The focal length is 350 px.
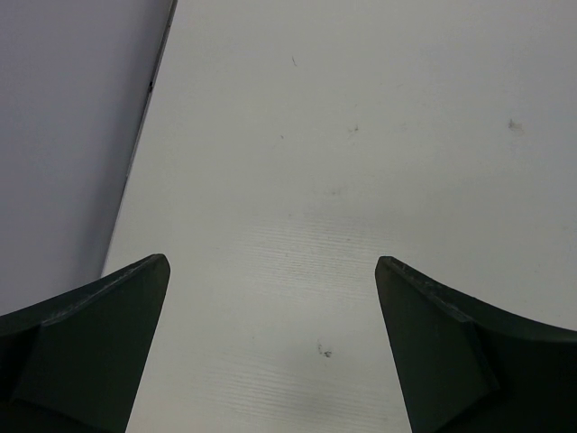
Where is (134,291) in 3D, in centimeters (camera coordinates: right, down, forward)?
(-5.1, 2.3, 11.8)

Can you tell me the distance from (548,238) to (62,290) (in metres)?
0.579

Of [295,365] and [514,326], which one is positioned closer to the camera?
[514,326]

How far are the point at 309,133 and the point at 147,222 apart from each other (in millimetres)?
237

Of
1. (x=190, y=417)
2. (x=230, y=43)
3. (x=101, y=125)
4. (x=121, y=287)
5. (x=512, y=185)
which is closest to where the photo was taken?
(x=121, y=287)

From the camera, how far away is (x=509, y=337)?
6.3cm

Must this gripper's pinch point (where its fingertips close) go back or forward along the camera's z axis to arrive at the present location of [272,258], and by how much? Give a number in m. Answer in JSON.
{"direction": "forward", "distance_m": 0.270}

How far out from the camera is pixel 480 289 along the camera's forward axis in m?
0.387

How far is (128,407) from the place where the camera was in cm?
11.5

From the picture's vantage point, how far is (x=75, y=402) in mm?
85

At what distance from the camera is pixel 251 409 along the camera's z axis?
380 mm

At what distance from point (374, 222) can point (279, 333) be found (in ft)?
0.554

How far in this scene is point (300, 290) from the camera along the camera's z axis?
406 millimetres

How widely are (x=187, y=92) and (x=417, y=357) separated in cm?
47.9

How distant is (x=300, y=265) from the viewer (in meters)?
0.413

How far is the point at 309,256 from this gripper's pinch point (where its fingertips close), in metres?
0.269

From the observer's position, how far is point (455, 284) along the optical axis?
15.38 inches

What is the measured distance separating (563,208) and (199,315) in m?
0.438

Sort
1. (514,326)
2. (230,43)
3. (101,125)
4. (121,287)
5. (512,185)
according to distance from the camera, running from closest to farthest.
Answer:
(514,326)
(121,287)
(512,185)
(101,125)
(230,43)

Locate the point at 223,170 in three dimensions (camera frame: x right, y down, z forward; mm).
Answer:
(-79, -66, 455)

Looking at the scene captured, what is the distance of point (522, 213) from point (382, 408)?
0.270m

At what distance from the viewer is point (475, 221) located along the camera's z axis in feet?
1.332

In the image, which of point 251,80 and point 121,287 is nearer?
point 121,287

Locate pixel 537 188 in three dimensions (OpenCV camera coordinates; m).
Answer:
(0.297, -0.040, 0.408)

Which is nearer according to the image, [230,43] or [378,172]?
[378,172]

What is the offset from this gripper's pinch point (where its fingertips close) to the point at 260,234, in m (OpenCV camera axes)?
(-0.024, -0.003, 0.279)

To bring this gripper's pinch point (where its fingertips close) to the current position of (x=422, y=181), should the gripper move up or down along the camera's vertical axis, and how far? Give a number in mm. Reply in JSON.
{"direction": "up", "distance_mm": 66}
